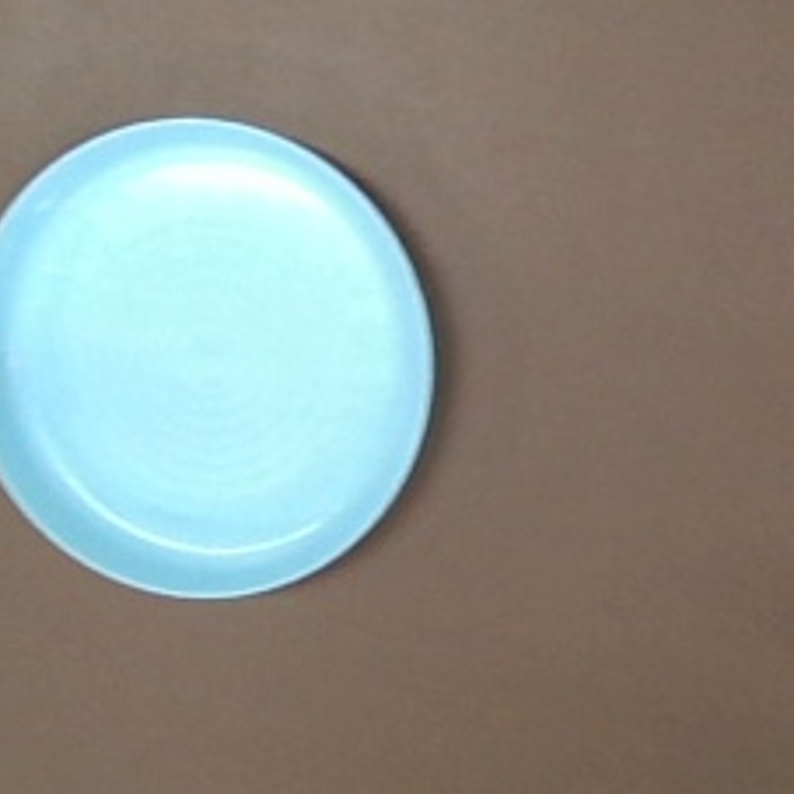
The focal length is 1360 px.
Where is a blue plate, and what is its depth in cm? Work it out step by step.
Pixel: (201, 358)
Opposite edges: (199, 120), (199, 599)
Apparent size = 599 - 120 = 479 px
Real size ≈ 18.6 cm
Depth = focal length × real size / apparent size = 1360 × 18.6 / 479 = 52.8 cm
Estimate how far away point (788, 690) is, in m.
0.533
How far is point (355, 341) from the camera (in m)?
0.524
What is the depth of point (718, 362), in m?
0.520
